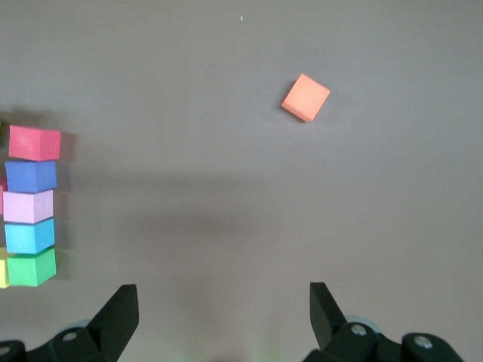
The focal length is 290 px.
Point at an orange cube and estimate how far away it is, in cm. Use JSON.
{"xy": [307, 96], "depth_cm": 52.6}
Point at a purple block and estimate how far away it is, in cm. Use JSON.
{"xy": [23, 207], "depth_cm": 58.0}
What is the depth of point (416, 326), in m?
0.646
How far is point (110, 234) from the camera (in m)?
0.645
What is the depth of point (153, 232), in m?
0.640
